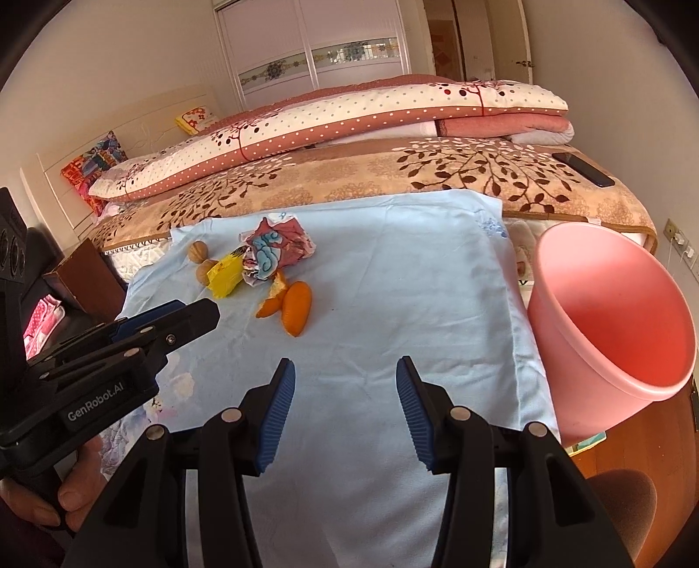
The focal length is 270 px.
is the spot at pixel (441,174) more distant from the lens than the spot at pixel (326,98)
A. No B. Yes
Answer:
A
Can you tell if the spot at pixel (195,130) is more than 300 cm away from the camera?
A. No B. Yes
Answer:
A
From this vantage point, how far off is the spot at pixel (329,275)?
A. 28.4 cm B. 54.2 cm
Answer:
A
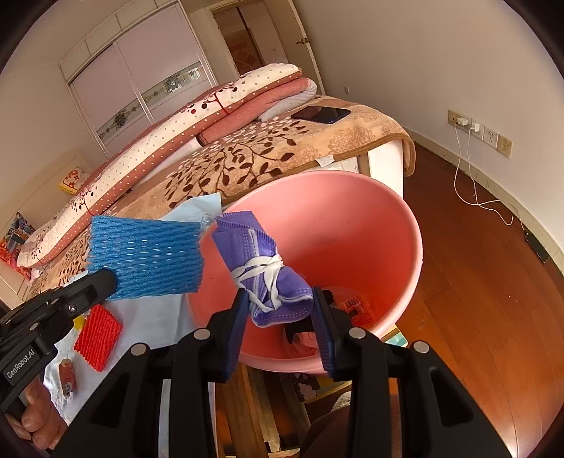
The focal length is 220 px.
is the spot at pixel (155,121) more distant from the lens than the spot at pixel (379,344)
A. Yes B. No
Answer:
A
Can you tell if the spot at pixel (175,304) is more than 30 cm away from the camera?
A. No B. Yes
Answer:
A
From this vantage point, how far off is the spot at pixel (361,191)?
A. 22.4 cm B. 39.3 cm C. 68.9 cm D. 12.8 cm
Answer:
A
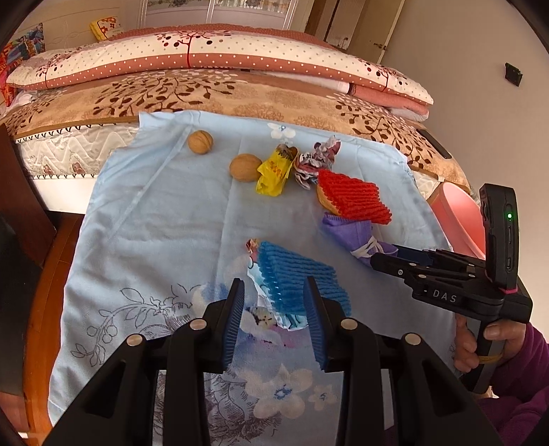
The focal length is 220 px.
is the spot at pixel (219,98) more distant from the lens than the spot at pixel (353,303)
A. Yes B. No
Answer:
A
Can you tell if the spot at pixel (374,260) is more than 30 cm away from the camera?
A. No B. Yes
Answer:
A
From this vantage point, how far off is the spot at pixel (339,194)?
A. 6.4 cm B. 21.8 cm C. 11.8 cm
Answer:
B
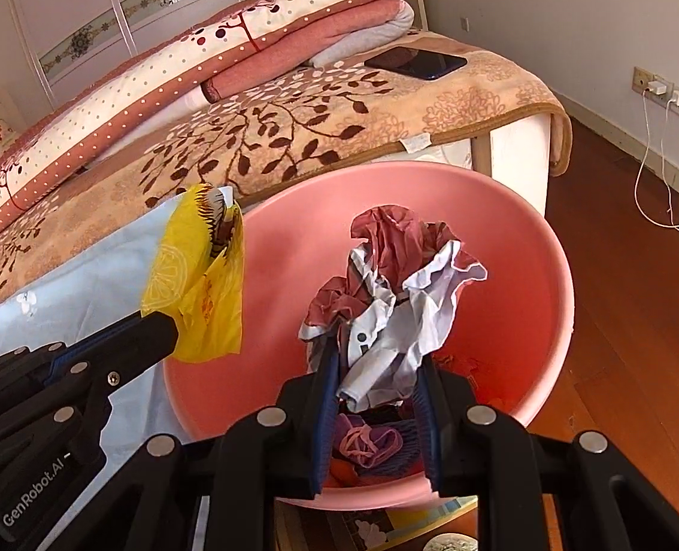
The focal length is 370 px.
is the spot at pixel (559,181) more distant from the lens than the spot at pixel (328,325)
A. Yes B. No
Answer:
A
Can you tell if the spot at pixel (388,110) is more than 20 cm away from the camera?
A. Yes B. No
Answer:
A
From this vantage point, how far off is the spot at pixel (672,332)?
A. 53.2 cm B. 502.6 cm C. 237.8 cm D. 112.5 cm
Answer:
A
